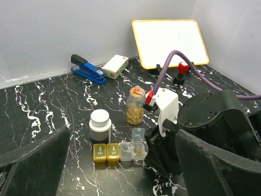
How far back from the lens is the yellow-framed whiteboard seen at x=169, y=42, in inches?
27.9 in
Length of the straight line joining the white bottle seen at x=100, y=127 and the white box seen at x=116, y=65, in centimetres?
32.6 cm
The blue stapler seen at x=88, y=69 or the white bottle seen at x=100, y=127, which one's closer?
the white bottle
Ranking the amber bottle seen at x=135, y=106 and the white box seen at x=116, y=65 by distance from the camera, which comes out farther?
the white box
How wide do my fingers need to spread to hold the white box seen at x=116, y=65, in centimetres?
6.6 cm
